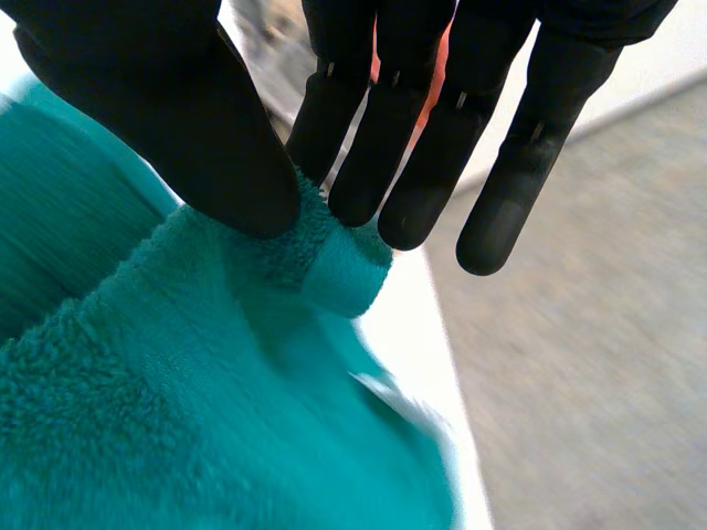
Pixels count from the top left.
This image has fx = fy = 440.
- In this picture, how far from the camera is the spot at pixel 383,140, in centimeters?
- 13.6 cm
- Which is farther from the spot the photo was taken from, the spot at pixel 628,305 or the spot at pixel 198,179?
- The spot at pixel 628,305
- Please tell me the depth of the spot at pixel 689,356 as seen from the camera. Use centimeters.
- 52.5 cm
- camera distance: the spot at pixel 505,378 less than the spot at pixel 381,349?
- No
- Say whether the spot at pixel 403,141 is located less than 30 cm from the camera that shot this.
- Yes
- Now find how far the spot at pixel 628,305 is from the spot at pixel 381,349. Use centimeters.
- 39.6 cm
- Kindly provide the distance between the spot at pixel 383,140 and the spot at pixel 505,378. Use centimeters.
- 57.4 cm
